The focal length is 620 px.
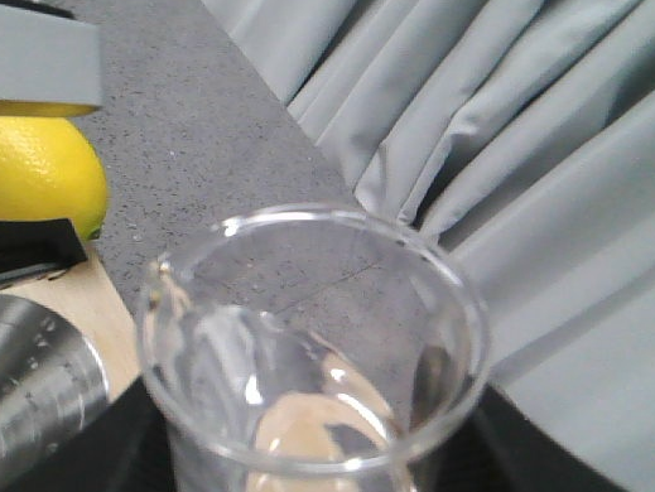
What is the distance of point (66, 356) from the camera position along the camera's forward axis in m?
0.18

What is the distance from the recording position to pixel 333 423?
118 millimetres

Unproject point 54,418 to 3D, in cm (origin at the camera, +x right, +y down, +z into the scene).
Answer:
(-7.7, 4.8, 17.5)

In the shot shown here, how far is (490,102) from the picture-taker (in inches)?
20.20

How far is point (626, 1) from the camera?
1.485 ft

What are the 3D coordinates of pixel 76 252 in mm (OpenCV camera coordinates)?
(-89, 2, 218)

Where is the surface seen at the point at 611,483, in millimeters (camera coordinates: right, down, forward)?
(33, 28, 75)

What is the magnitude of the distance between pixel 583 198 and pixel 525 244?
0.204 feet

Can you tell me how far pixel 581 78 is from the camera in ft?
1.57

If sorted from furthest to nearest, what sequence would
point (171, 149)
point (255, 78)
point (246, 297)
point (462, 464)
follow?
point (255, 78) > point (171, 149) > point (246, 297) > point (462, 464)

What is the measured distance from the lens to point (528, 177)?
53.2cm

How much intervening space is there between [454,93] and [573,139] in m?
0.10

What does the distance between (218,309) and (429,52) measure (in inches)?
19.55

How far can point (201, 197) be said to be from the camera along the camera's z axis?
18.62 inches

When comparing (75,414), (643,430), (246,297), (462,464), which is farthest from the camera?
(643,430)

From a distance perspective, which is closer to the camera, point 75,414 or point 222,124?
point 75,414

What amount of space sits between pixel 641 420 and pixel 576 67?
29.2 centimetres

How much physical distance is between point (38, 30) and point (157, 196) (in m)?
0.31

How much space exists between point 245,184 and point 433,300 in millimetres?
409

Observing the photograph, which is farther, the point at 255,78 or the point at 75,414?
the point at 255,78

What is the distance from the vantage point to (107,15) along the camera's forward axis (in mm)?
550

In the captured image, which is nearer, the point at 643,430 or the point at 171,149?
the point at 171,149

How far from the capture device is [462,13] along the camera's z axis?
53.6 cm
